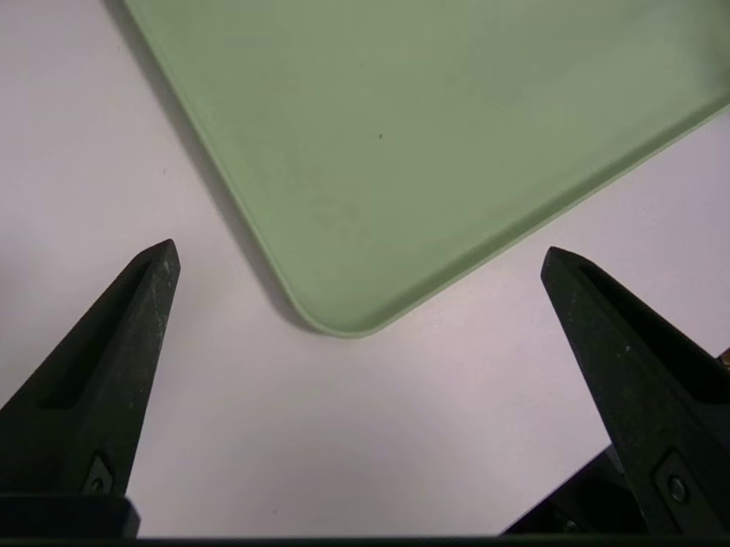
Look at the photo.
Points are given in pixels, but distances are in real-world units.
How much distance lies between the spot at (725, 228) and the spot at (61, 420), point to point?
Answer: Around 407 millimetres
Distance between the spot at (156, 209) and the spot at (709, 108) please
Answer: Around 362 millimetres
Depth reading at the spot at (626, 176)?
Answer: Around 325 millimetres
Report the depth value at the spot at (289, 46).
Answer: Around 251 millimetres
What's the distance to the spot at (643, 210) from the camera position?
Answer: Around 329 millimetres
